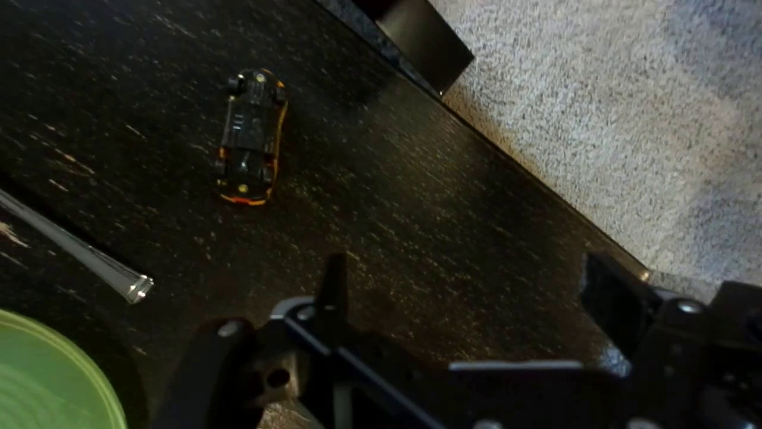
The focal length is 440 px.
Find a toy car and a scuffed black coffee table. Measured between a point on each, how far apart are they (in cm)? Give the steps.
Toy car: pixel (252, 137), depth ≈ 23.5 cm
Scuffed black coffee table: pixel (405, 196), depth ≈ 27.1 cm
Gap across the image ≈ 8.9 cm
Depth gap = 27.1 - 23.5 = 3.6 cm
Total distance = sqrt(gap across the image^2 + depth gap^2) = sqrt(8.9^2 + 3.6^2) = 9.6 cm
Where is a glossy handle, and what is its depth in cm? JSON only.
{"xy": [95, 261], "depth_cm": 24.1}
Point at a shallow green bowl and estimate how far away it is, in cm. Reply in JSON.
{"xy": [47, 375], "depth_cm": 24.0}
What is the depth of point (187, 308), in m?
0.253
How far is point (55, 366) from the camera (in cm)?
24.0
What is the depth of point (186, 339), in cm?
25.4
